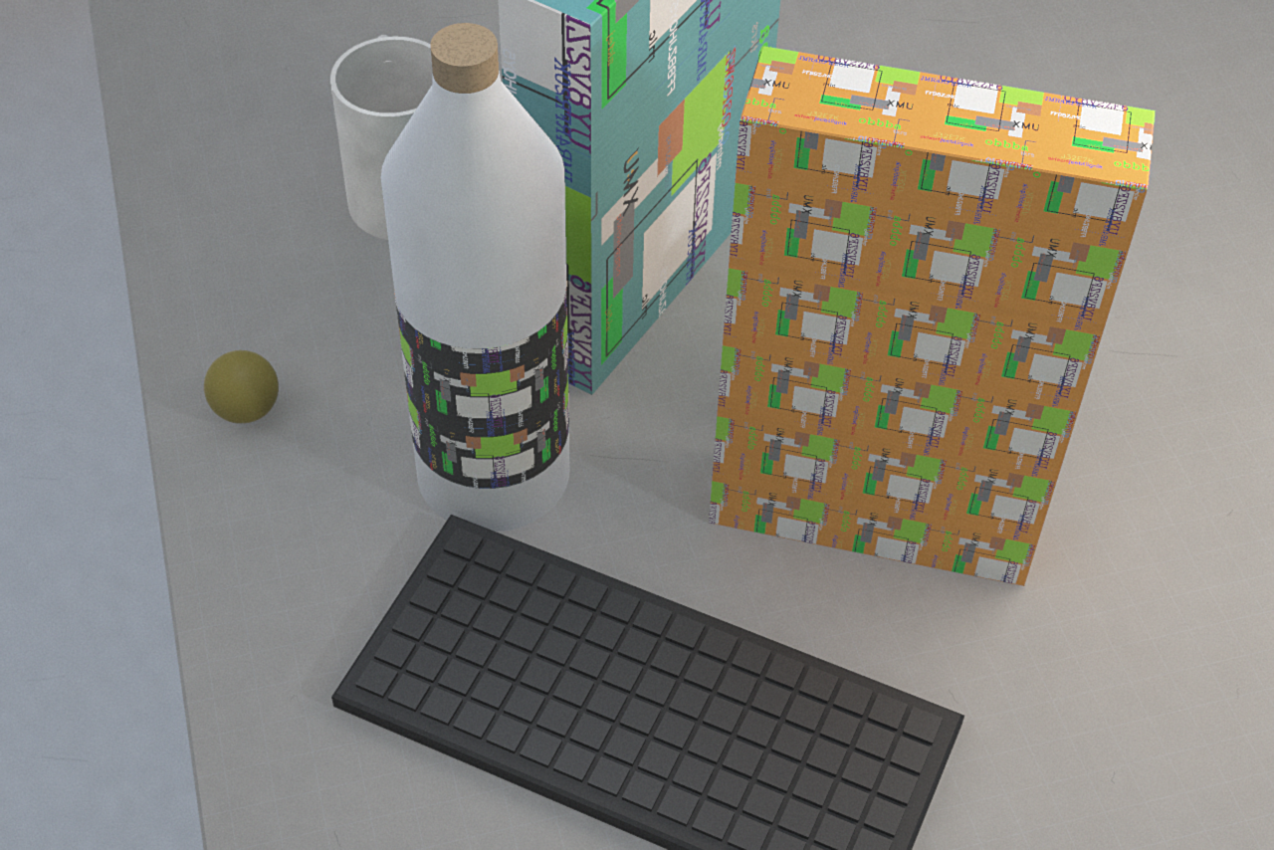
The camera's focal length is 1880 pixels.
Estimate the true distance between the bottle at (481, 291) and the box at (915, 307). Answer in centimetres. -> It's about 21 cm.
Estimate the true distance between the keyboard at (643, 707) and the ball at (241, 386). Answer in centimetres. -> It's about 30 cm.
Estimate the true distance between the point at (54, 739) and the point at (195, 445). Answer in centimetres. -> It's about 98 cm.
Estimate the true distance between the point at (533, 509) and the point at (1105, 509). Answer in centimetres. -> It's about 33 cm.
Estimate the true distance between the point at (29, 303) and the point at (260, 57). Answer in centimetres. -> It's about 114 cm.
